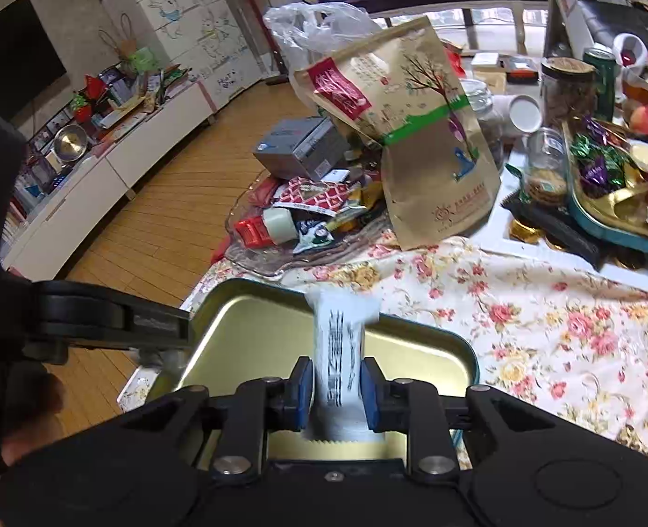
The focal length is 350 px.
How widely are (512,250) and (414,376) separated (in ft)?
0.522

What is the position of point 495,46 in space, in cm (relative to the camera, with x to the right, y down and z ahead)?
(101.9, -132.9, 162.8)

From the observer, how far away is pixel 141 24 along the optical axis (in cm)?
156.5

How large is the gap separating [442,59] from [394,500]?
415mm

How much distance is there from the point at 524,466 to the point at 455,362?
0.806 feet

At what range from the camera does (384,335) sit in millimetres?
317

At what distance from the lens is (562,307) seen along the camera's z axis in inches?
10.71

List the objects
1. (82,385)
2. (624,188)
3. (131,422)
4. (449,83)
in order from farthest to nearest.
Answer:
(82,385), (449,83), (624,188), (131,422)

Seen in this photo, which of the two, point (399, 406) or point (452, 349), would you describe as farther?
point (452, 349)

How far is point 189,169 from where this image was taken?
62.88 inches

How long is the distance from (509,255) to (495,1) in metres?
1.983

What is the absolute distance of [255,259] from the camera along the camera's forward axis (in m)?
0.418

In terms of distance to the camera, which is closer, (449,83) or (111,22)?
(449,83)

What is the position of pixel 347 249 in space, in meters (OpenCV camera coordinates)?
(0.026, -0.015, 0.383)

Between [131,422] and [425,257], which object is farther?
[425,257]

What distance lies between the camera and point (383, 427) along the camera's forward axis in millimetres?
90

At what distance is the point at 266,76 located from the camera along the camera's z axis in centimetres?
224.9

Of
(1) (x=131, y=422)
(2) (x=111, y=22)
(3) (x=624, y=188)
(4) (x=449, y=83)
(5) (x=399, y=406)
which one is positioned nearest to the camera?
(1) (x=131, y=422)

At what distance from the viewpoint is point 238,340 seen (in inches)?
14.81

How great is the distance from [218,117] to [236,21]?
2.588 ft

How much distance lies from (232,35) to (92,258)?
1738 mm

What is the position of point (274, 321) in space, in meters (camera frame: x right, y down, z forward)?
(-0.054, 0.063, 0.374)

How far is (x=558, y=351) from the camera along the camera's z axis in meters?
0.247
